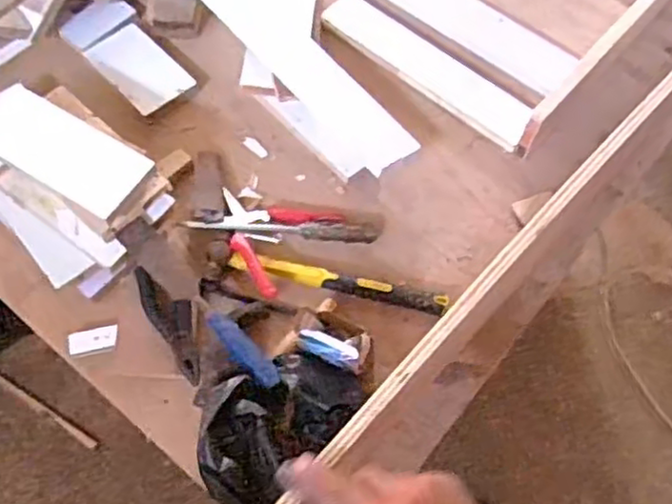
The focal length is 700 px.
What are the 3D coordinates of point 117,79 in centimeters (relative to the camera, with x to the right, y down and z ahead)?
(-29.2, -23.1, 94.6)

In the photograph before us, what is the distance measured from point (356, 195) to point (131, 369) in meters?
0.340

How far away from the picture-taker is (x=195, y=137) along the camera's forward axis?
92.5 centimetres

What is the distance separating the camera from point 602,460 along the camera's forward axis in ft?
4.723

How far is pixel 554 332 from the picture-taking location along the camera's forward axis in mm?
1521

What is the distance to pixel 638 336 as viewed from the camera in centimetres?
162.6

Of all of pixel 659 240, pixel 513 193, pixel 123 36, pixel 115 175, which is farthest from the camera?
pixel 659 240

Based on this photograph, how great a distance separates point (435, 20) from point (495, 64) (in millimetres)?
121

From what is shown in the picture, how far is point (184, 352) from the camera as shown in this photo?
76.4cm

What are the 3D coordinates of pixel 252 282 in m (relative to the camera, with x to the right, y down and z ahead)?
(-0.096, 0.036, 0.801)

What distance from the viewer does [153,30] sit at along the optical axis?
3.228ft

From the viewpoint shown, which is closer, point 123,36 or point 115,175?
point 115,175

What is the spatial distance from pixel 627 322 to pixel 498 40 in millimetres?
932

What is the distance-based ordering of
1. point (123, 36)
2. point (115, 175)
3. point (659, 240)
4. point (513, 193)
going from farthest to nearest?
point (659, 240)
point (123, 36)
point (513, 193)
point (115, 175)

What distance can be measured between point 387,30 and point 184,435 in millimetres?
608

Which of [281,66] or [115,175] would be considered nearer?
[115,175]

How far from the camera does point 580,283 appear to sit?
5.438 feet

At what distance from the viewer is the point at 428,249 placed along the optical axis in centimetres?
84.1

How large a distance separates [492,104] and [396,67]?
0.143m

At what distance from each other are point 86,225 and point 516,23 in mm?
639

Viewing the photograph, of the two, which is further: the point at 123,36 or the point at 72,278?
the point at 123,36

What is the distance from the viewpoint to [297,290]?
2.678 ft

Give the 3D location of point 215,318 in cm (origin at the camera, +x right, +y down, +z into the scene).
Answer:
(-12.8, 7.2, 74.5)
